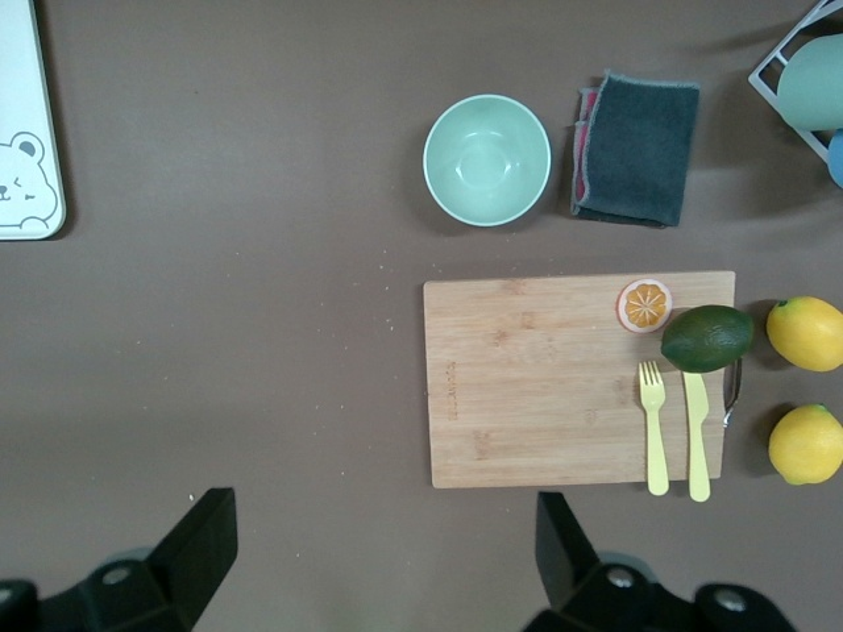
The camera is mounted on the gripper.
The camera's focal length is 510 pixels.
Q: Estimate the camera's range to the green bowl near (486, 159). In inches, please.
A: 20.4
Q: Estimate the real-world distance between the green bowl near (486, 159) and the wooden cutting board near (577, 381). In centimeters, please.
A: 25.6
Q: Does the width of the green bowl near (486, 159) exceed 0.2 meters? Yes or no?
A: no
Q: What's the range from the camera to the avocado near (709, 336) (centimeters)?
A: 48.6
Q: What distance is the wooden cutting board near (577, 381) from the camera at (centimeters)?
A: 55.8
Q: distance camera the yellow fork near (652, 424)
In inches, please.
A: 22.1
